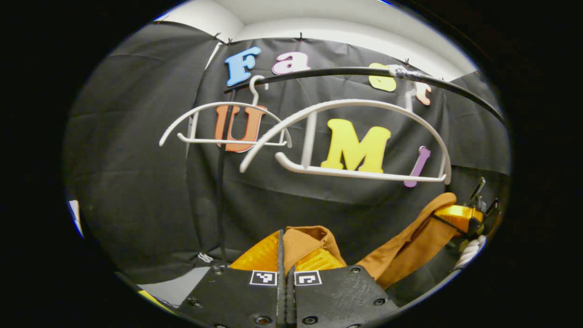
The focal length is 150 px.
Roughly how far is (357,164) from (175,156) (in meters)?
0.96

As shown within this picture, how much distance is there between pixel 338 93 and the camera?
65.9 cm

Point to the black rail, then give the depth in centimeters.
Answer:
[344,72], 18.5 centimeters

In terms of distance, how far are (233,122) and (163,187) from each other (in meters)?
0.57

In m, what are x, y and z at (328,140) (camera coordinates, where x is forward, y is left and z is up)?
(0.686, -0.176, 0.128)

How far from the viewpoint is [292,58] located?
2.218 ft

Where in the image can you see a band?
(410, 247)

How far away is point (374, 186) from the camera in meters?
0.67

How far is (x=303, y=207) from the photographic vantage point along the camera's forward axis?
0.72 metres

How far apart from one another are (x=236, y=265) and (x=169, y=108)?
2.898 feet

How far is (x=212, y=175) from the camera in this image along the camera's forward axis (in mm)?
767

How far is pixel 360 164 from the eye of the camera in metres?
0.68

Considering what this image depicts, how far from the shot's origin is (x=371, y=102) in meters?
0.13

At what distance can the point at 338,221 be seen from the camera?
0.72 meters

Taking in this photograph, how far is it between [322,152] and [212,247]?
1.07 meters

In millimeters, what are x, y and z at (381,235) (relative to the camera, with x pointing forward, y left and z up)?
(698, -552, -495)

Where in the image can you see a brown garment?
(306, 243)

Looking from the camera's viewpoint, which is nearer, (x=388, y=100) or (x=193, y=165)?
(x=388, y=100)
